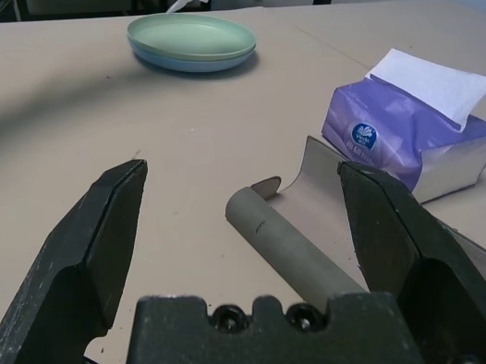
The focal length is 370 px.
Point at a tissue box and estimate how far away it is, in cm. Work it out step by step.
Position in the image: (387, 130)
Edges: (331, 101), (479, 175)
Size in pixels = √((479 − 331)² + (175 − 101)²) = 165 px
Real size ≈ 14.8 cm
Distance from the camera = focal length × real size / size in pixels = 370 × 14.8 / 165 = 33.2 cm
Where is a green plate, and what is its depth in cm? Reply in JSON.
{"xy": [177, 36], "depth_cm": 55.7}
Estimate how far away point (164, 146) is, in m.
0.347
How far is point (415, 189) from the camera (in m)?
0.299
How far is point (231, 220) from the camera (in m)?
0.272
